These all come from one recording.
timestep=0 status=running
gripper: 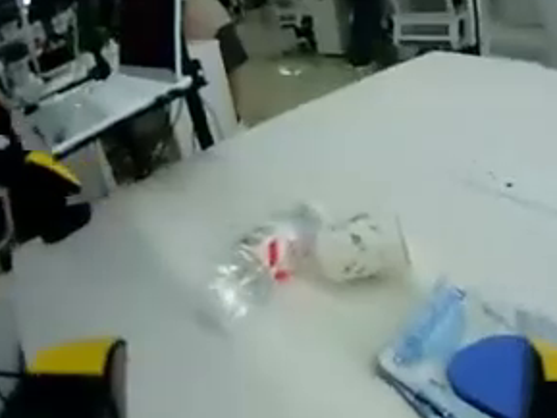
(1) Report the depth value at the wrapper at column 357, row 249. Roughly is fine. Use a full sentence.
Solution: From the lens, the wrapper at column 357, row 249 is about 14 in away.
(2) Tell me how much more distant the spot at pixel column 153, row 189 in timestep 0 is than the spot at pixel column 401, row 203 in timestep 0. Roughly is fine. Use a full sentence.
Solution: Taking the spot at pixel column 401, row 203 in timestep 0 as the reference, the spot at pixel column 153, row 189 in timestep 0 is farther away by 7 in.
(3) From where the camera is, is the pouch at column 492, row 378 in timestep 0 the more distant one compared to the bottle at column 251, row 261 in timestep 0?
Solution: no
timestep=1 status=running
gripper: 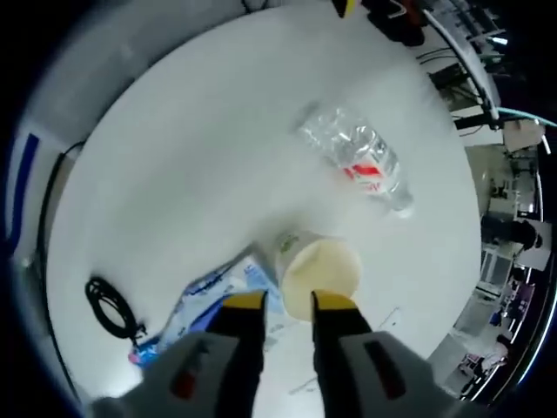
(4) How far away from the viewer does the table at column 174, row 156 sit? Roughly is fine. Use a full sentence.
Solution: In camera coordinates, the table at column 174, row 156 has a depth of 7 in.
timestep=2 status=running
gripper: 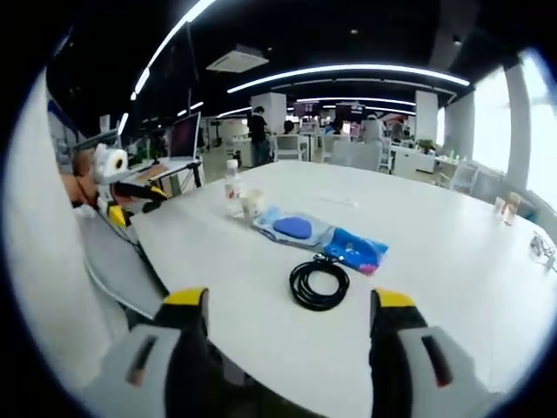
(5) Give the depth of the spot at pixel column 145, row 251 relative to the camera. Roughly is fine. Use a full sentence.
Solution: The camera's distance to the spot at pixel column 145, row 251 comes out to 16 in.
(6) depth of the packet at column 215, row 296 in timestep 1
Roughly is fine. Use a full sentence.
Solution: The range from the camera to the packet at column 215, row 296 in timestep 1 is 7 in.
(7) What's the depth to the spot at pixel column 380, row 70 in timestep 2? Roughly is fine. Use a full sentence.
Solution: The camera sees the spot at pixel column 380, row 70 in timestep 2 at a depth of 122 in.
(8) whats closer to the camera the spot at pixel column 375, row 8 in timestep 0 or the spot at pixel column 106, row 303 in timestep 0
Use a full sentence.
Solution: Out of the spot at pixel column 375, row 8 in timestep 0 and the spot at pixel column 106, row 303 in timestep 0, closest to the camera is the spot at pixel column 106, row 303 in timestep 0.
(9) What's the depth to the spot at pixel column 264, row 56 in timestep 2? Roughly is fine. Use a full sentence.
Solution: Looking through the camera, the spot at pixel column 264, row 56 in timestep 2 is about 101 in away.
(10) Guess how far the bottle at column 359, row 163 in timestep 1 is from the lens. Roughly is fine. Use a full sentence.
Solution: Along the camera's viewing axis, the bottle at column 359, row 163 in timestep 1 is 7 in out.
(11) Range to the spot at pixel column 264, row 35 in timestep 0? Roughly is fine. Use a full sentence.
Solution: From where the picture was taken, the spot at pixel column 264, row 35 in timestep 0 is about 199 in away.
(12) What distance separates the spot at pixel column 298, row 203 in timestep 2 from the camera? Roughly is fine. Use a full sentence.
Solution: Relative to the camera, the spot at pixel column 298, row 203 in timestep 2 sits at a depth of 26 in.
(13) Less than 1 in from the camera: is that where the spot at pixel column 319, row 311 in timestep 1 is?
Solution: no
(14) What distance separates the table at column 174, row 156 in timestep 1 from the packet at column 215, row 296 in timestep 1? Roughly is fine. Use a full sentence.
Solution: The table at column 174, row 156 in timestep 1 and the packet at column 215, row 296 in timestep 1 are 6 in apart.
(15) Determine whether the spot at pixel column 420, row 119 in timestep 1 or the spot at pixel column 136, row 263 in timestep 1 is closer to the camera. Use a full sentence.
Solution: Of the two, the spot at pixel column 420, row 119 in timestep 1 and the spot at pixel column 136, row 263 in timestep 1, the one nearest the camera is the spot at pixel column 136, row 263 in timestep 1.
